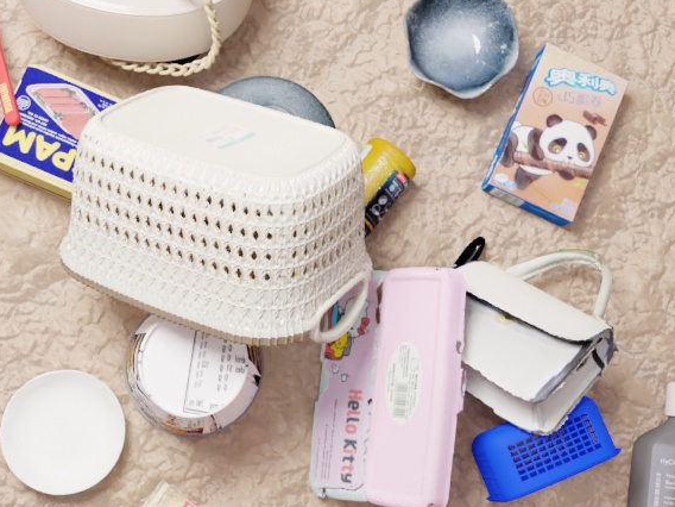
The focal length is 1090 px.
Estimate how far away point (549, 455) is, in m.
0.92
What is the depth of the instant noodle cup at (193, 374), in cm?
90.9
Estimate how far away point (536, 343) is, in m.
0.91
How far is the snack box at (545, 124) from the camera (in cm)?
102.3
